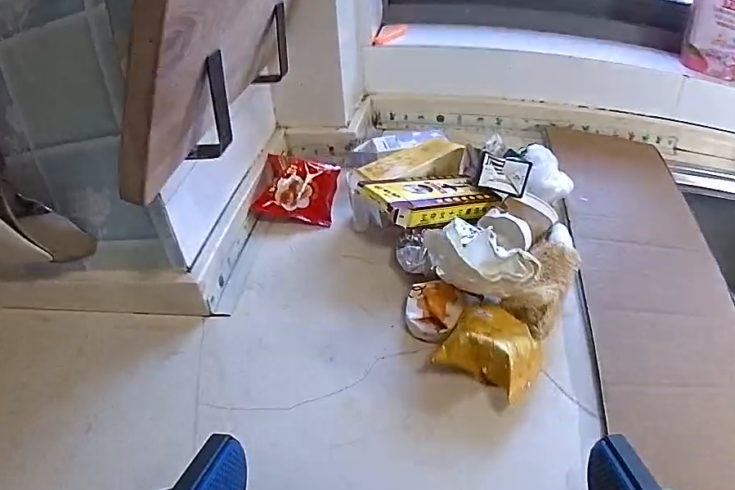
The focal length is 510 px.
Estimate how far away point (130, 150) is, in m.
0.256
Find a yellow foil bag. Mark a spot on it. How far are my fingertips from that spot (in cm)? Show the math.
Where the fingertips would meet: pixel (412, 437), depth: about 13.1 cm
Yellow foil bag: pixel (490, 358), depth: about 36.2 cm
Ahead = object depth - fingertip depth = 36.2 - 13.1 = 23.1 cm
Right of the fingertips: about 5.6 cm
Down from the fingertips: about 0.4 cm
Distance = sqrt(ahead^2 + right^2 + down^2) = sqrt(23.1^2 + 5.6^2 + 0.4^2) = 23.8 cm
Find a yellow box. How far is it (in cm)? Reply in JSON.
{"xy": [433, 200], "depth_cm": 46.0}
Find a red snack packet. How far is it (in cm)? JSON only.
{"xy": [295, 188], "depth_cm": 51.0}
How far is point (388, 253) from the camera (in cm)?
47.9
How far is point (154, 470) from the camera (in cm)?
32.5
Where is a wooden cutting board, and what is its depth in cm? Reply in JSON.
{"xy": [218, 0], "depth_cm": 25.8}
